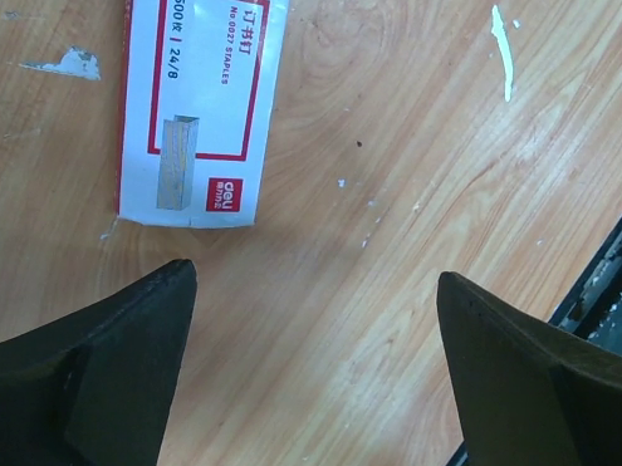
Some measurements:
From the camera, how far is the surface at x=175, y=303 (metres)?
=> 0.132 metres
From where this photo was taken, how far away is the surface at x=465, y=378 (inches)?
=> 4.7 inches
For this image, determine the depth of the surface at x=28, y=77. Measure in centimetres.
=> 12.2 centimetres
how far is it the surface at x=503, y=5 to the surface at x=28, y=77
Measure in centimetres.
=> 14.7 centimetres
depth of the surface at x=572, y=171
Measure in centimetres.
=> 20.3 centimetres
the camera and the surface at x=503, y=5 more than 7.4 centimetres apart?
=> Yes
